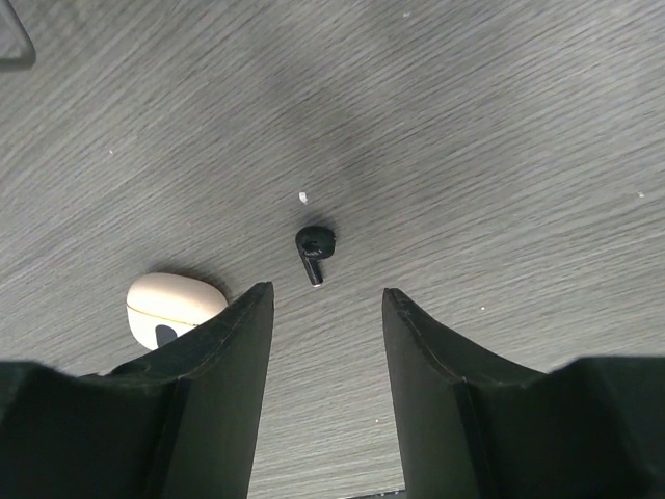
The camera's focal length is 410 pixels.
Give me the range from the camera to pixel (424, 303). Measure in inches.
7 in or so.
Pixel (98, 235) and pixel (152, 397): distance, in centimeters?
I'd say 19 cm.
